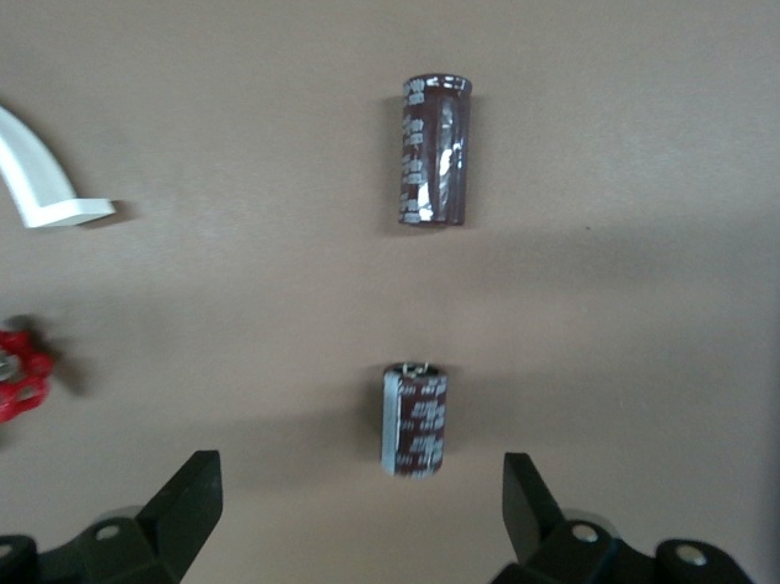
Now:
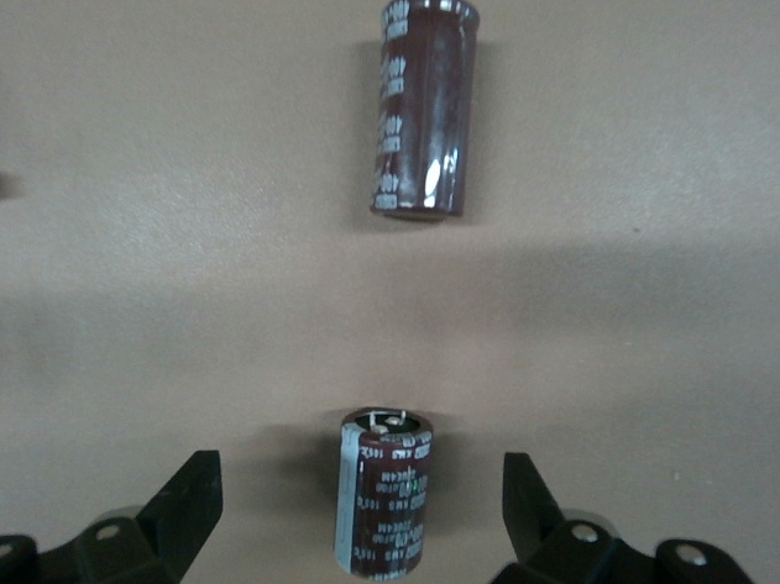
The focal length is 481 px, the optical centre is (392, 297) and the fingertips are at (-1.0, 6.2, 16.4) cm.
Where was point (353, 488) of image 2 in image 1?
[394, 415]
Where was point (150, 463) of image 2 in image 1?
[239, 410]
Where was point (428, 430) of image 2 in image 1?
[445, 374]
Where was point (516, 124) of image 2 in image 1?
[500, 153]
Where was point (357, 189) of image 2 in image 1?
[387, 204]
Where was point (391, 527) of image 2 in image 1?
[422, 441]
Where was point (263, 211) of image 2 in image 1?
[318, 223]
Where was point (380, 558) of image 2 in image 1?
[415, 462]
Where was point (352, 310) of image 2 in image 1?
[385, 293]
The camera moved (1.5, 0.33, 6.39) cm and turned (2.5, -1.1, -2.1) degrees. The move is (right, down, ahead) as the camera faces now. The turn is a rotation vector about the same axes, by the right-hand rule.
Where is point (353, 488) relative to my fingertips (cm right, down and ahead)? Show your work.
In image 1: (394, 415)
Lens distortion: small
Corrected for the turn = (394, 415) rotated by (-2.5, 1.1, 2.1) degrees = (399, 438)
Parallax in y = 438 − 488 = -50 px
Pixels from centre = 438 − 297 = 141 px
Depth = (focal length × move down − pixels from centre × move ahead) / parallax = (481 × 0.33 − 141 × 6.39) / (-50) = (158.73 − 900.99) / (-50) = -742.26 / (-50) = 14.8 cm
Right of the camera = (x − centre x) × depth / focal length = (353 − 392) × 14.8 / 481 = -1.2 cm
Down from the camera = (y − centre y) × depth / focal length = (488 − 297) × 14.8 / 481 = 5.9 cm
From the fingertips = (right, down, depth) − fingertips = (-1.2, 5.9, 14.8) − (-1.0, 6.2, 16.4) = (-0.2, -0.3, -1.6) cm
Between the fingers? yes
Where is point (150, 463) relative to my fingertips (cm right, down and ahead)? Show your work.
In image 1: (239, 410)
Lens distortion: small
Corrected for the turn = (239, 410) rotated by (-2.5, 1.1, 2.1) degrees = (243, 426)
Parallax in x = 243 − 150 = 93 px
Pixels from centre = 243 − 392 = -149 px
Depth = (focal length × move right − pixels from centre × move ahead) / parallax = (481 × 1.5 − (-149) × 6.39) / 93 = (721.5 − (-952.11)) / 93 = 1673.61 / 93 = 18.0 cm
Right of the camera ≈ -9.2 cm
Down from the camera ≈ 6.3 cm
From the fingertips = (right, down, depth) − fingertips = (-9.2, 6.3, 18.0) − (-1.0, 6.2, 16.4) = (-8.2, 0.1, 1.6) cm
Between the fingers? no
